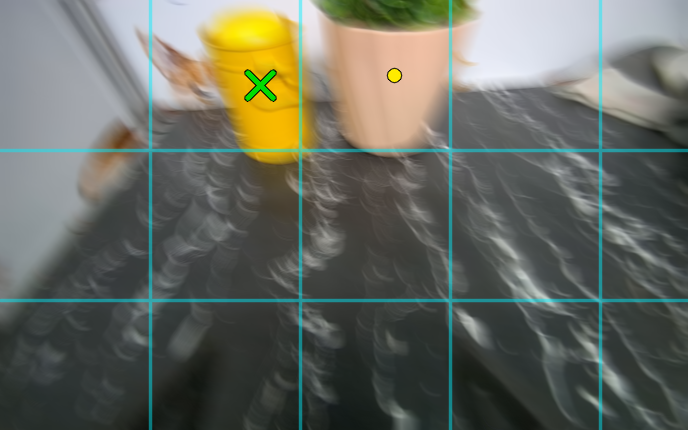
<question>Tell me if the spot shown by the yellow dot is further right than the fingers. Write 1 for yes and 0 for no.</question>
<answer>1</answer>
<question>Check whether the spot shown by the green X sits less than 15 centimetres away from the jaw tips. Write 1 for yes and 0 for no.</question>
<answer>0</answer>
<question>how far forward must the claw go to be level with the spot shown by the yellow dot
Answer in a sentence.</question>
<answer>The forward offset of the spot shown by the yellow dot from the gripper's fingertips along the approach axis is 17.2 centimetres.</answer>
